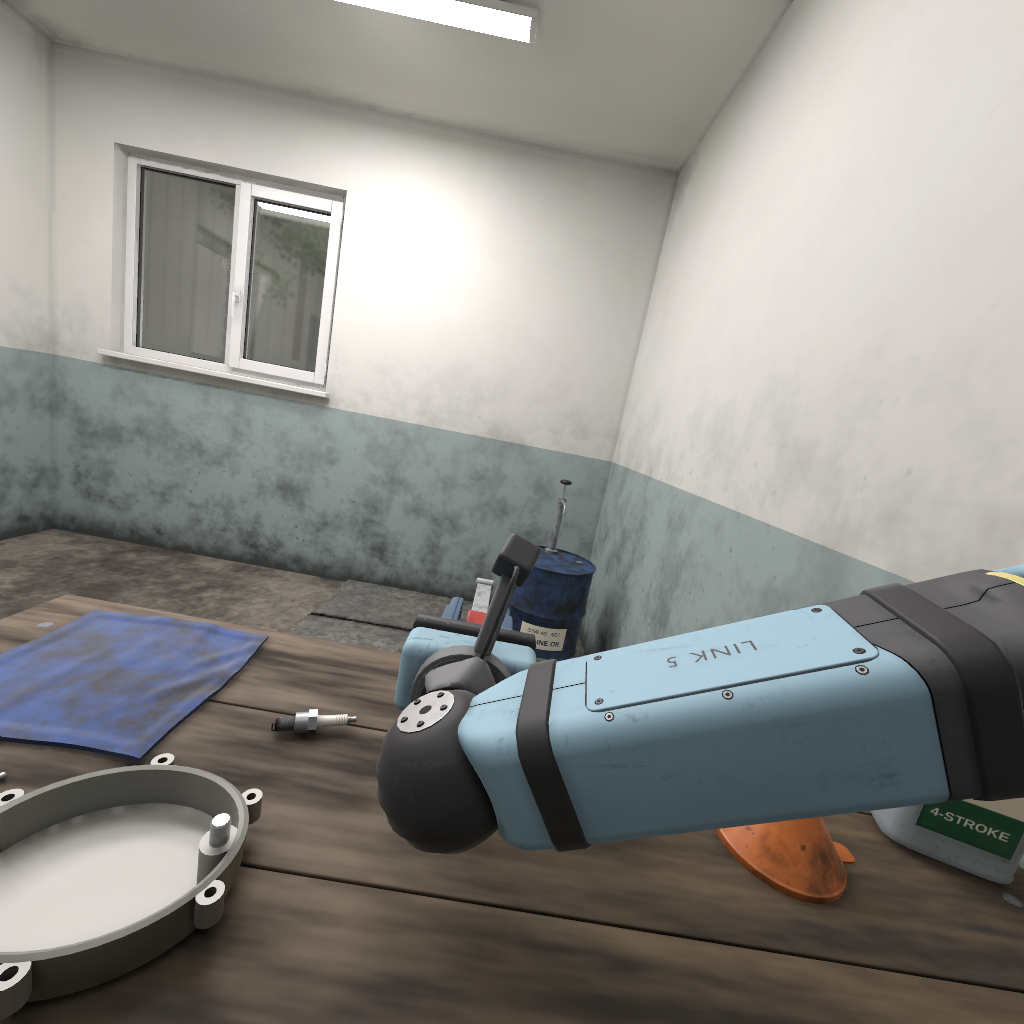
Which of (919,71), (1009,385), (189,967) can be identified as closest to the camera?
(189,967)

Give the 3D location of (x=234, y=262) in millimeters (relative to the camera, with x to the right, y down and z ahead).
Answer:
(-1583, -1423, 2585)

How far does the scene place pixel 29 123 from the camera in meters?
2.289

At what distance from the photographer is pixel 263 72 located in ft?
7.340

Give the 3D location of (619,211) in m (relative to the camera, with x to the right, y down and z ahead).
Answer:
(0.580, -1.620, 2.444)

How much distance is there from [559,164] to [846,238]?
6.500ft

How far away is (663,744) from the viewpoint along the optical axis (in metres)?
0.185

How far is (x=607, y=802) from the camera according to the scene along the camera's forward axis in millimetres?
197

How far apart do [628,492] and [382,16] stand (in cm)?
218.4

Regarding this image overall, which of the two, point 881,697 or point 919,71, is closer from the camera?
point 881,697

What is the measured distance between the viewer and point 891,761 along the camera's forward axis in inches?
6.73

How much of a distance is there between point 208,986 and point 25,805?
180mm

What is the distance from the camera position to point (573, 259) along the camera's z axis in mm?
2491

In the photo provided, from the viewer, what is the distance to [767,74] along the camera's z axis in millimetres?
1508

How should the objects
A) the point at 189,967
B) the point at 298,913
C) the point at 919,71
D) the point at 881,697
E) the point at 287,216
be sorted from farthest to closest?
the point at 287,216
the point at 919,71
the point at 298,913
the point at 189,967
the point at 881,697

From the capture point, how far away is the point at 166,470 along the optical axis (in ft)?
8.962

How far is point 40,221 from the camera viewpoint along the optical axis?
2.420 m

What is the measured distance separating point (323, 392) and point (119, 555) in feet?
4.970

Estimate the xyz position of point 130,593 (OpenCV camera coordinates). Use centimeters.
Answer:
(-188.1, 40.2, 223.4)

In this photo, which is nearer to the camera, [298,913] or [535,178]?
[298,913]

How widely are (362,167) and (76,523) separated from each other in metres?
2.714

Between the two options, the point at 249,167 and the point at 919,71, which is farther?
the point at 249,167

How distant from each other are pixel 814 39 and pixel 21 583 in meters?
3.650
